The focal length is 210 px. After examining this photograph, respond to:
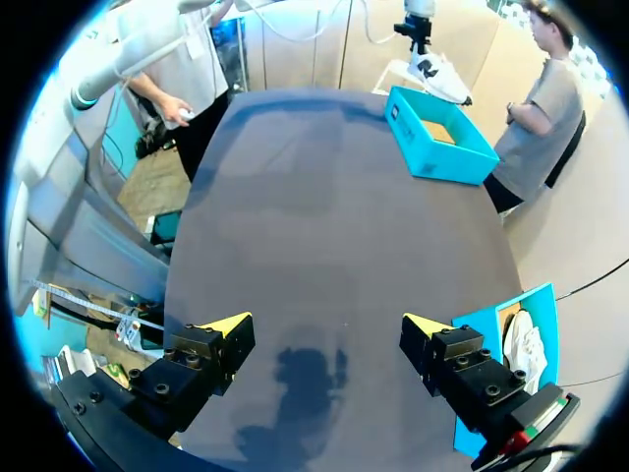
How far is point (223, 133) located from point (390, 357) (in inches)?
32.38

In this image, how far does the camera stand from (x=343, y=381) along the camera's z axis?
0.324 metres

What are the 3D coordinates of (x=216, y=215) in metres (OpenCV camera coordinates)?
(-0.272, -0.063, 0.450)

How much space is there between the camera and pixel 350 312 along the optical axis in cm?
38.4

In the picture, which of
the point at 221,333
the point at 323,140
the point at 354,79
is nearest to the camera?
the point at 221,333

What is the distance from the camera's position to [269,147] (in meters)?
0.562

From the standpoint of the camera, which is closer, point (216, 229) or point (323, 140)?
point (216, 229)

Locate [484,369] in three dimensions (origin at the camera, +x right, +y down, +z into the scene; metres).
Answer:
(0.057, 0.046, 0.048)

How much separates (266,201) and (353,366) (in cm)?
41.0

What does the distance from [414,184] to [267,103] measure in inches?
25.81

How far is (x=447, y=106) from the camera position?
2.079 ft

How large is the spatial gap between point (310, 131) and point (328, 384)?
2.276 ft

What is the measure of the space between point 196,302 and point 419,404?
1.697ft

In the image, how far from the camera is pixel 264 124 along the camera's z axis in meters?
0.618

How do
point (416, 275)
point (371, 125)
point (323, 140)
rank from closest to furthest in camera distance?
point (416, 275)
point (323, 140)
point (371, 125)

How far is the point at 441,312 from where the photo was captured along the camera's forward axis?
39.3 centimetres

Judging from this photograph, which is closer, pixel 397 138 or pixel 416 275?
pixel 416 275

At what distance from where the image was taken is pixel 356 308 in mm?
388

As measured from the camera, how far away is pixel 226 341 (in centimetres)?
7.7

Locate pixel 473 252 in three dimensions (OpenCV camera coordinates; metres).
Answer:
(0.395, 0.028, 0.466)

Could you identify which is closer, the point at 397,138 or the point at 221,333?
the point at 221,333

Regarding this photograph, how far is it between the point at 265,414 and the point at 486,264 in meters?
0.644

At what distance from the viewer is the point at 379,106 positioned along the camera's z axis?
0.736m
